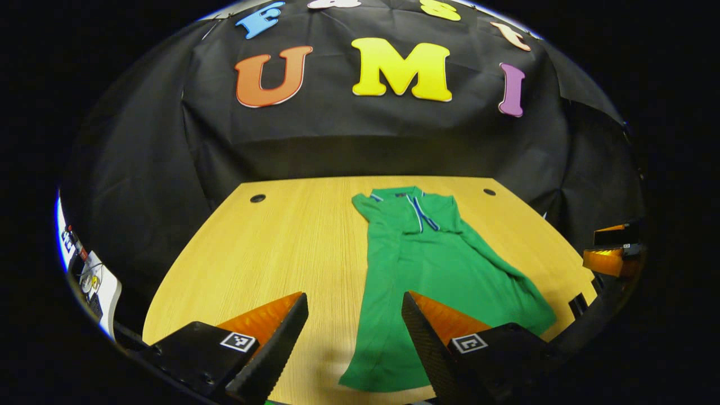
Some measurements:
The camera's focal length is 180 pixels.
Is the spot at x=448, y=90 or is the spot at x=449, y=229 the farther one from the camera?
The spot at x=448, y=90.
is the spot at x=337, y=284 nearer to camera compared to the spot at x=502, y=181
Yes.
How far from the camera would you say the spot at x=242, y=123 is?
43.6 centimeters.
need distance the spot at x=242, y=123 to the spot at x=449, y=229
67.8 centimeters.
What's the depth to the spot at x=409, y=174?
60.3 centimeters.
